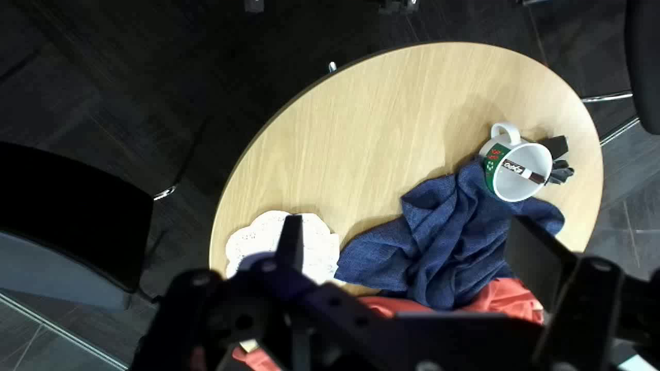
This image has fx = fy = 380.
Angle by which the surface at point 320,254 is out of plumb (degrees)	77
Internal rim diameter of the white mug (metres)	0.108
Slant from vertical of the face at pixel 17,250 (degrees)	68
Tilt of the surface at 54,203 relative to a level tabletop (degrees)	88
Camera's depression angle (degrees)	60
